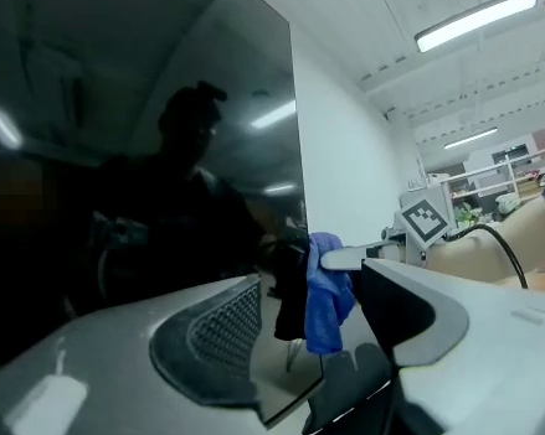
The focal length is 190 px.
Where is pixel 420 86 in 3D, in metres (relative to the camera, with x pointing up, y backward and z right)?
(1.643, -1.546, 1.875)

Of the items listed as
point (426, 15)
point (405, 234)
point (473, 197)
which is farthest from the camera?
point (473, 197)

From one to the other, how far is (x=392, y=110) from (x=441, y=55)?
4.268ft

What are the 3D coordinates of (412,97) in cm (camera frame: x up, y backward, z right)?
(163.6, -179.7, 194.1)

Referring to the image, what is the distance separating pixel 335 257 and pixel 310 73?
1327mm

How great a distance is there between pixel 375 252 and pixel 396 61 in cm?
229.3

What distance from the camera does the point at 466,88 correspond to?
1357mm

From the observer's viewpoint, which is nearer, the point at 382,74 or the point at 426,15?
the point at 426,15

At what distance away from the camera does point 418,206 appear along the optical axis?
8.13 inches

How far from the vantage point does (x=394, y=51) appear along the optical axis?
1.14 m

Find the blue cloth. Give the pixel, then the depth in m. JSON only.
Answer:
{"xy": [327, 291], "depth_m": 0.229}

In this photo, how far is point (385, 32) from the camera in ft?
3.13

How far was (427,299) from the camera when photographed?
0.201 feet

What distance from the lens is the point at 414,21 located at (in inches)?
29.50

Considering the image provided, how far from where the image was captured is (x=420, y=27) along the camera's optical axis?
784mm

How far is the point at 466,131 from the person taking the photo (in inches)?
96.47

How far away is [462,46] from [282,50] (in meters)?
2.13
